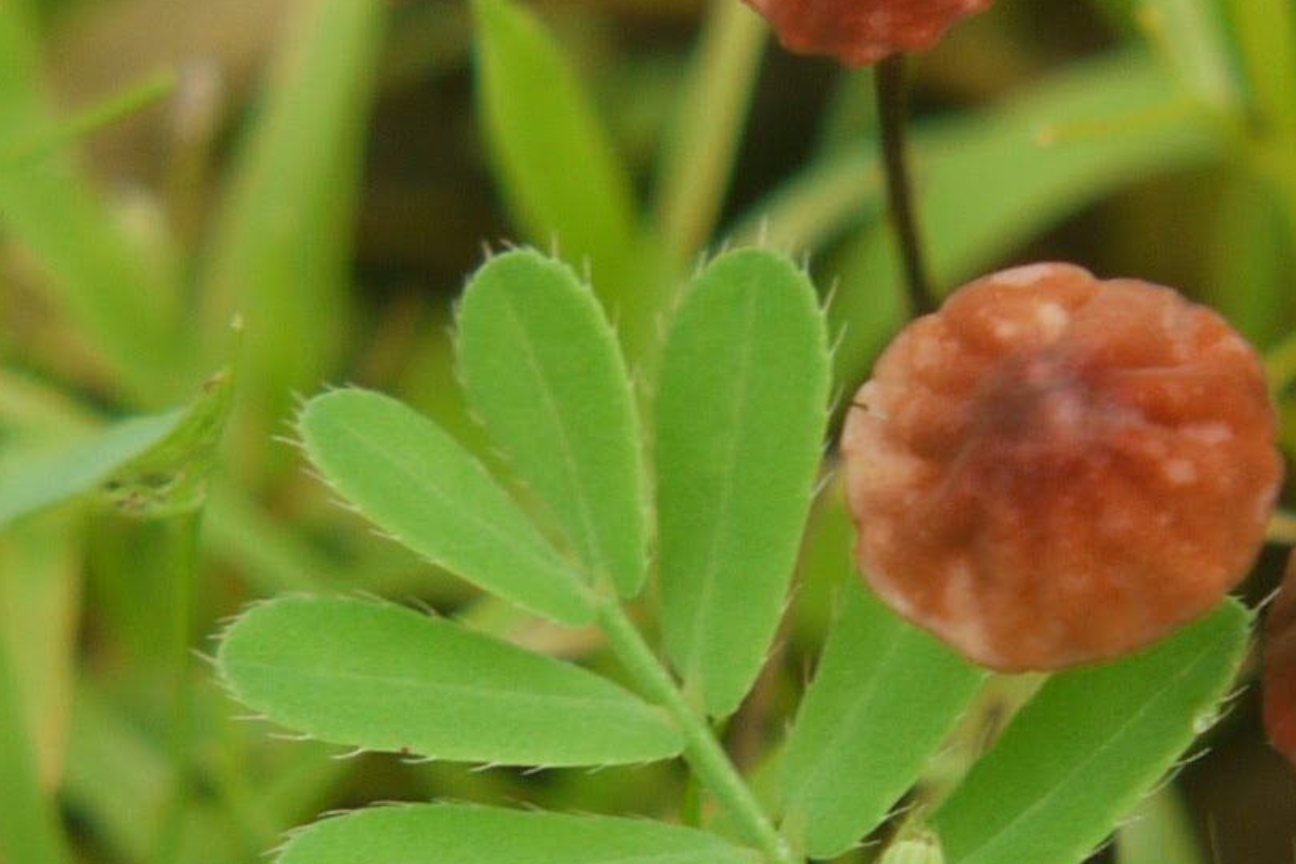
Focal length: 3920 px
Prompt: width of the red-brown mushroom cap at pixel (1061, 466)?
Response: Around 1.0 cm, I'd say.

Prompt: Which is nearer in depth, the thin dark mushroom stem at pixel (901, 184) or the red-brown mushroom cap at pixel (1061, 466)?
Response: the red-brown mushroom cap

